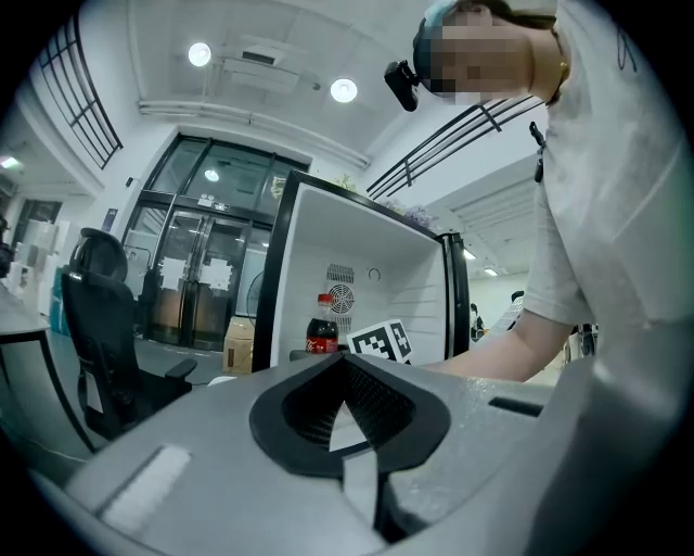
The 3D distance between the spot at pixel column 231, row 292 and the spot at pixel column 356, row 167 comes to 4.11 m.
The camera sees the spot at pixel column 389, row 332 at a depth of 0.22 m.
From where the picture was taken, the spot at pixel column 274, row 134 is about 2.88 m away.
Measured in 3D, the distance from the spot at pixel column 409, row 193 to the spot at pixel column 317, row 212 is 2.59 m.
